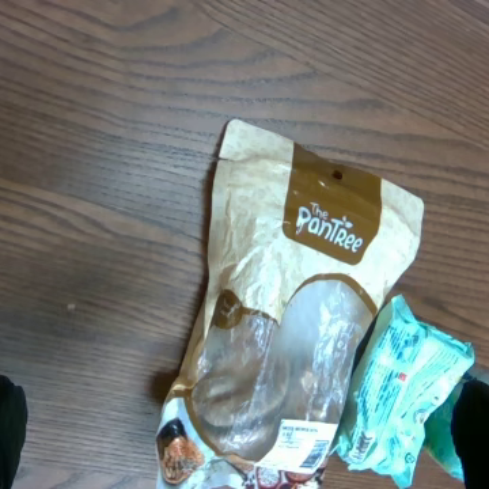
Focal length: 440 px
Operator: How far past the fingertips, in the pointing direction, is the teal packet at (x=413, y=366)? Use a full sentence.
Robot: Along the tool axis, the teal packet at (x=413, y=366) sits beyond the tool tip by 6.3 inches.
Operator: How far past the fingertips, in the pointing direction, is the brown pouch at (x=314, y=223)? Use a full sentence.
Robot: Along the tool axis, the brown pouch at (x=314, y=223) sits beyond the tool tip by 6.7 inches.
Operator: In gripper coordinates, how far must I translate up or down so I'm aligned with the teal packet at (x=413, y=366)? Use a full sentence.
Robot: The up/down offset of the teal packet at (x=413, y=366) from the tool axis, in the end effector's frame, is 5.2 inches down.
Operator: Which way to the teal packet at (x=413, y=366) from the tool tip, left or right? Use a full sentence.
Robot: To line up with the teal packet at (x=413, y=366), the gripper must shift right.
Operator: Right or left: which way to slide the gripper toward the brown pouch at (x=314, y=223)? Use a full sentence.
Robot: Relative to the end effector, the brown pouch at (x=314, y=223) falls on the right.
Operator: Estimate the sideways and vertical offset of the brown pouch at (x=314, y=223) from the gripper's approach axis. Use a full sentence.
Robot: To center the brown pouch at (x=314, y=223) on the tool axis, the gripper moves 1.9 inches right and 1.3 inches down.
